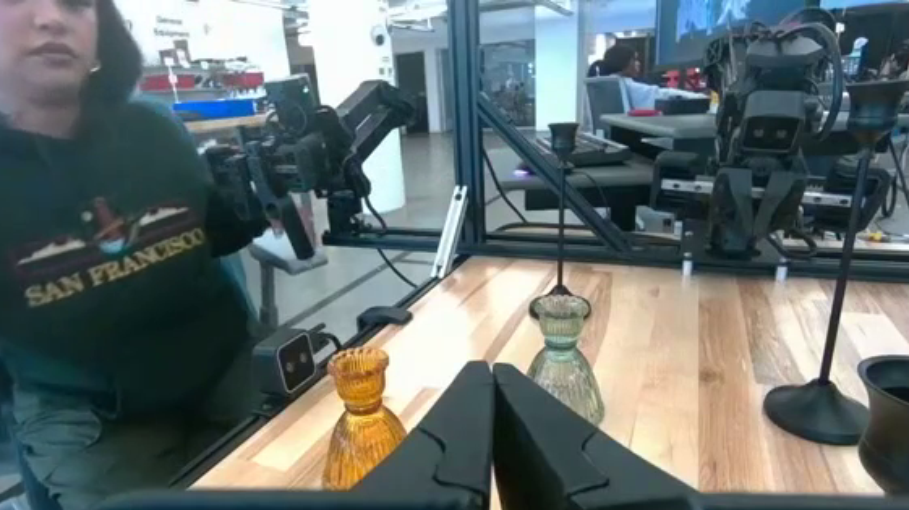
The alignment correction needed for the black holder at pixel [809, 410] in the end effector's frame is 256 mm to the right and 157 mm down.
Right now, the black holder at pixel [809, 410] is 381 mm from the gripper tips.
